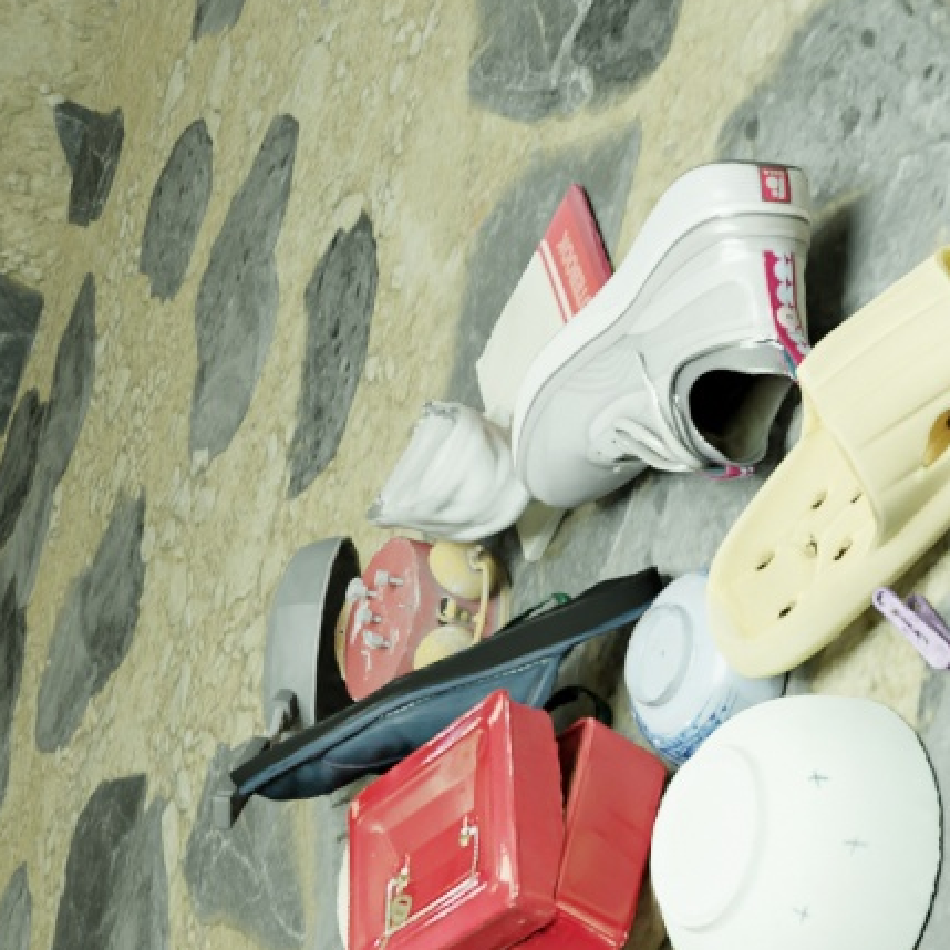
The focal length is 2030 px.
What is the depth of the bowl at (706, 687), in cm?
102.5
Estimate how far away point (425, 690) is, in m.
1.071
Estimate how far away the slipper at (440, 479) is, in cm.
127.5
